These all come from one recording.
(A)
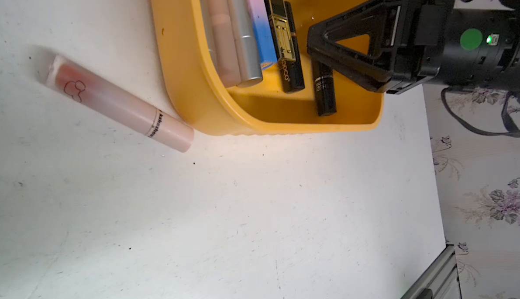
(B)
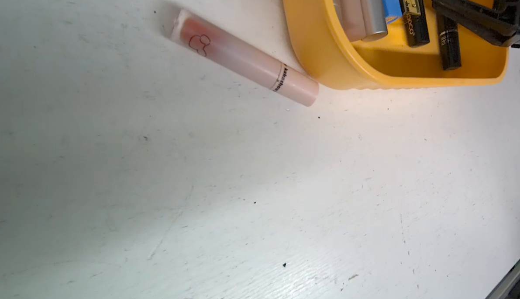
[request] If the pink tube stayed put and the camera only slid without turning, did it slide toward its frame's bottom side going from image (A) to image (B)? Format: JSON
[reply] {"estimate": "yes"}
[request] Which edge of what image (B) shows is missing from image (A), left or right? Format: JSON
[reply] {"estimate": "left"}
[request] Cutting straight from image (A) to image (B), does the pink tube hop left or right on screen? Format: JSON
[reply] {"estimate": "right"}
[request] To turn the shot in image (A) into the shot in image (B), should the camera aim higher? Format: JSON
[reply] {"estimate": "no"}
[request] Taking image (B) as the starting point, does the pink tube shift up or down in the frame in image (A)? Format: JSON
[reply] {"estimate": "down"}
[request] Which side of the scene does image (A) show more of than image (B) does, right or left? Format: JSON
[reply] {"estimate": "right"}
